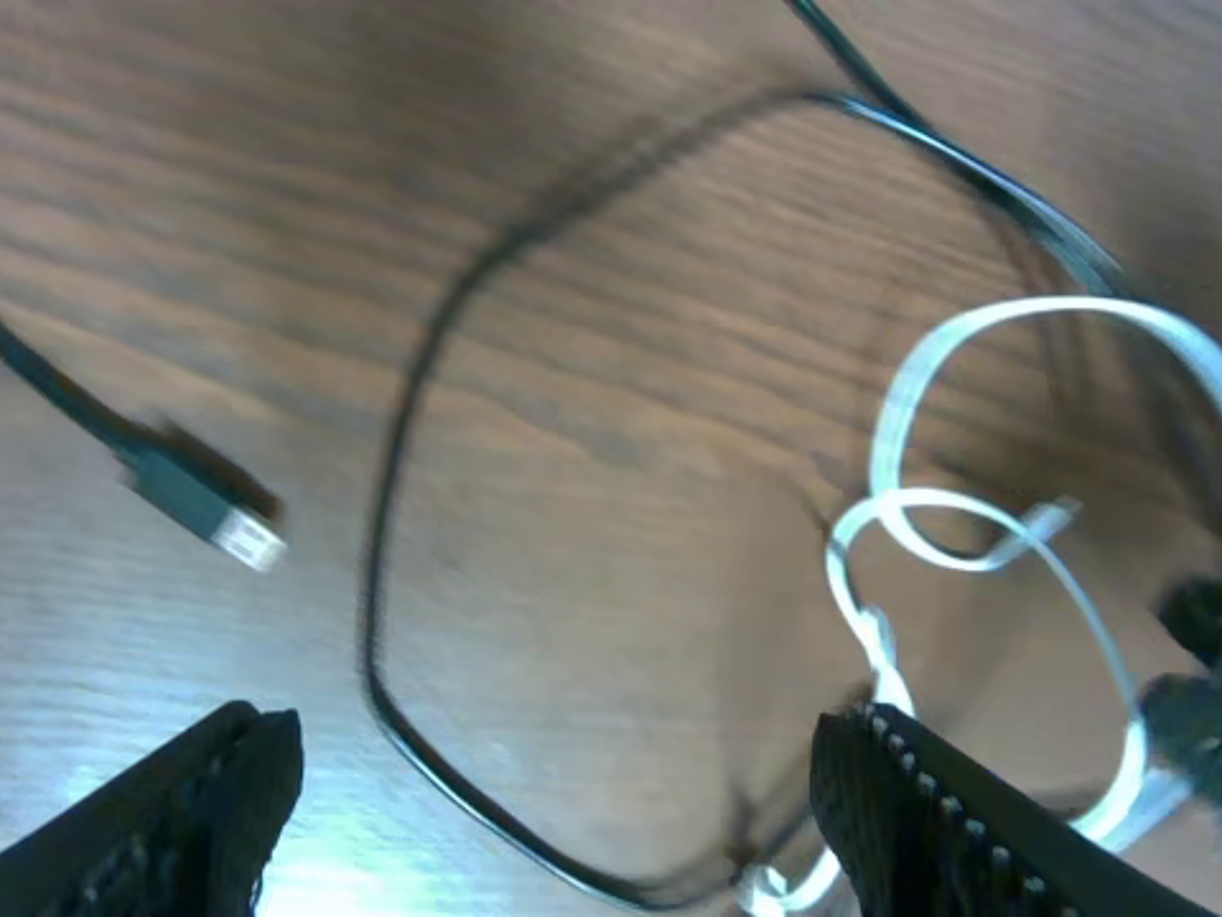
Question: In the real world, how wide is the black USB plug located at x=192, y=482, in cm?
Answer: 2 cm

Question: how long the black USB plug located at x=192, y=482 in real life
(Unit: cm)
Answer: 5 cm

